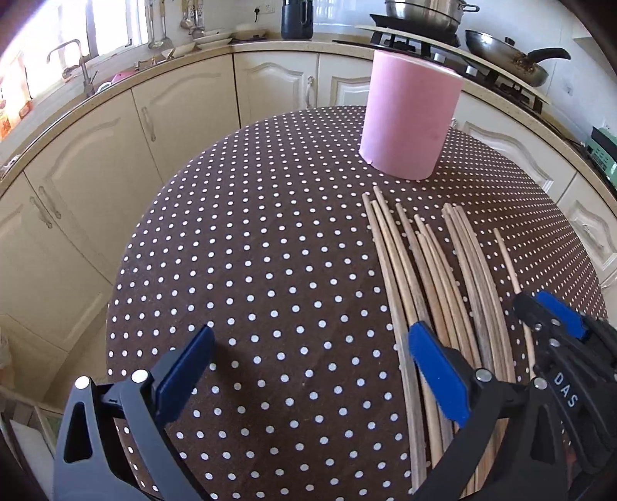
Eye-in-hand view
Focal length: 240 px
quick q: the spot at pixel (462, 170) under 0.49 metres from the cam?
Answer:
yes
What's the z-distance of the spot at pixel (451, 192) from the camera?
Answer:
It's 0.202 metres away.
